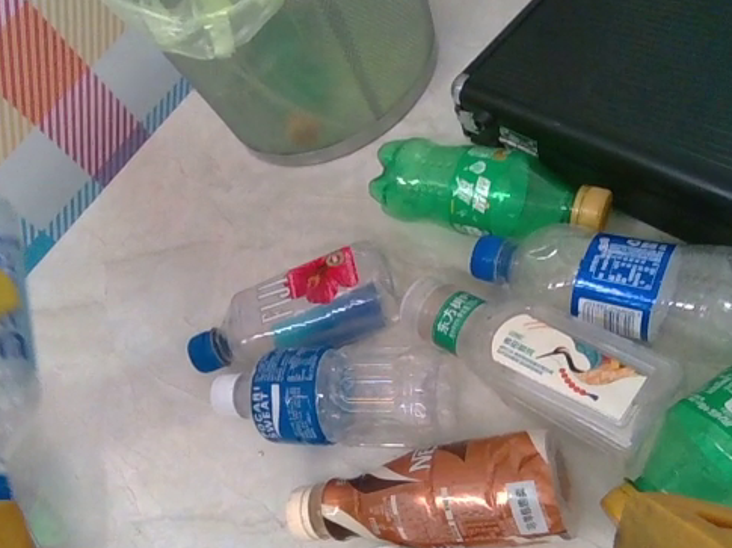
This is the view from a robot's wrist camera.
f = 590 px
- Name the horizontal side of the gripper, as seen in the picture, where the blue label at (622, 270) is.
= right
- Looking at this photo, which direction (right or left) should the gripper shift to avoid the black case at (648, 74)?
= left
- What lateral direction in this image must the green bottle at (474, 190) travel to become aligned with the gripper?
= left
- If someone slid the blue label over to the black case at (648, 74), would it travel up or down in the frame?
= up
- If the gripper moves 10 cm straight forward, do its fingertips undershoot the position level with the blue label? Reply YES or NO.
= YES
